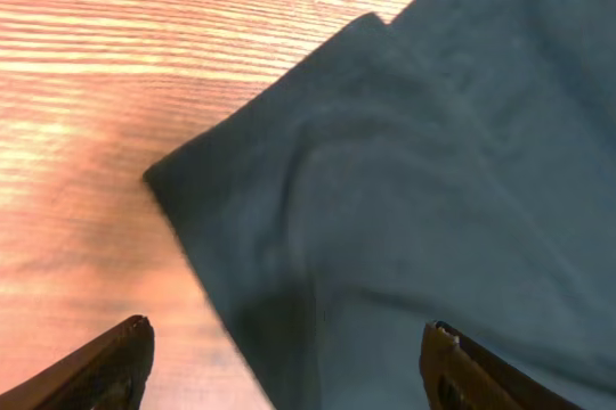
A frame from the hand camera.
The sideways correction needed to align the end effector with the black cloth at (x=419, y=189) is 2.4 inches to the right.
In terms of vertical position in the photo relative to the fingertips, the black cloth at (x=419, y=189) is further up.
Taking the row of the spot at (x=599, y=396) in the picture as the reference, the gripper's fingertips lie above it.
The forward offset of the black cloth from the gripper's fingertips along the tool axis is 3.5 inches.
